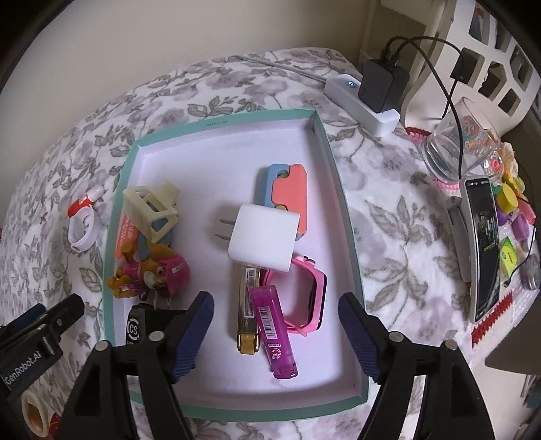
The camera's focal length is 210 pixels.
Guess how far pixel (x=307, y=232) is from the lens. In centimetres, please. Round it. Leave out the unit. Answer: 18
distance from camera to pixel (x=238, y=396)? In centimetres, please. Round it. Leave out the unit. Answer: 14
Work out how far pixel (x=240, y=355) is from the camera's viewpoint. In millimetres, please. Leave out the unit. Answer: 154
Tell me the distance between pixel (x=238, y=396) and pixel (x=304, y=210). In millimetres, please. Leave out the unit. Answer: 173
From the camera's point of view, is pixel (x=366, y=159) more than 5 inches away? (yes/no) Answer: Yes.
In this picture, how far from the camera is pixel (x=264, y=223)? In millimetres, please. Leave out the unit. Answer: 136
